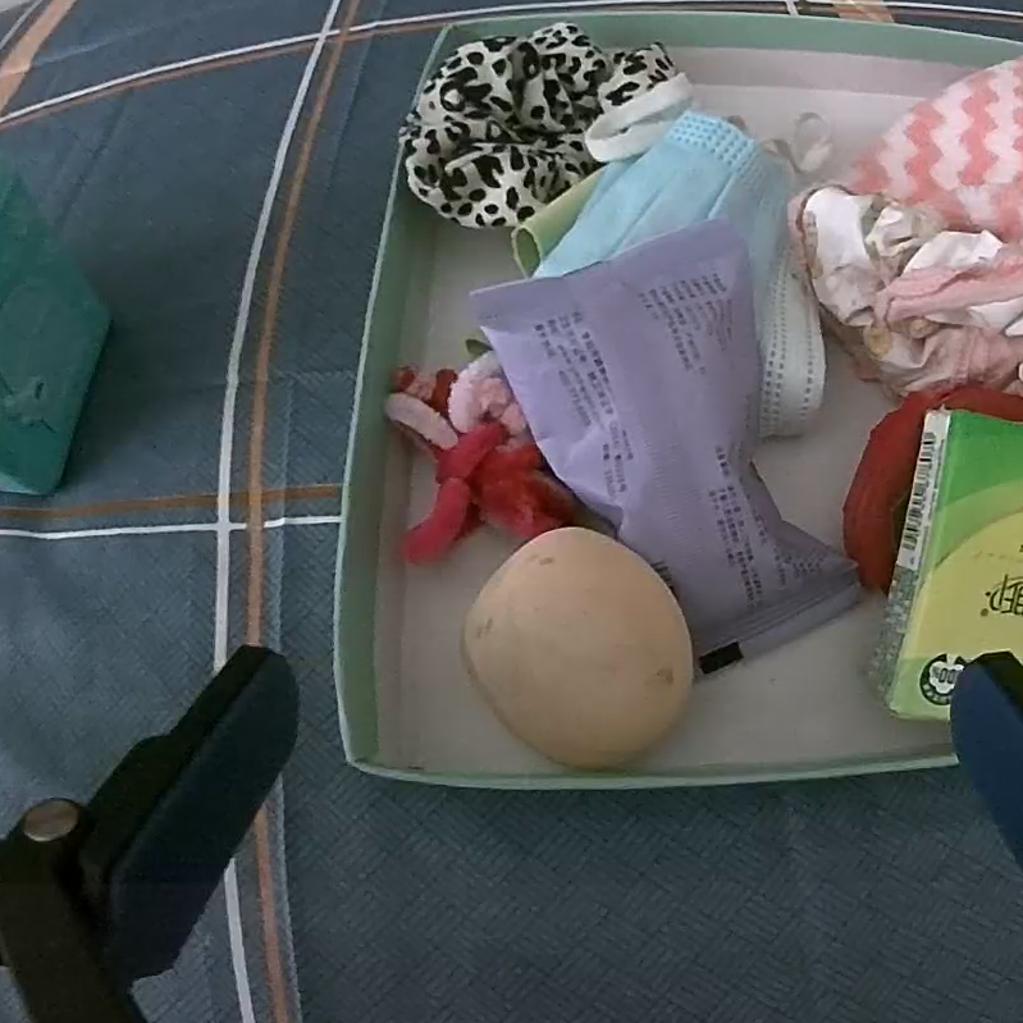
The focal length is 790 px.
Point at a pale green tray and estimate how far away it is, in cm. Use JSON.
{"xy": [407, 228], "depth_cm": 20.9}
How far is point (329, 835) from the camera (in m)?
0.16
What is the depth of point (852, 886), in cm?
15.1
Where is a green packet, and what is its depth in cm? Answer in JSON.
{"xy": [1012, 529], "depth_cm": 14.4}
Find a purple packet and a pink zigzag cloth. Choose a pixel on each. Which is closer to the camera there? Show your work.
Purple packet: pixel (628, 356), depth ≈ 16.1 cm
Pink zigzag cloth: pixel (1019, 154), depth ≈ 20.7 cm
Depths: 16.1 < 20.7
Closer to the camera: purple packet
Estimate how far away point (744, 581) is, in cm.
16.0
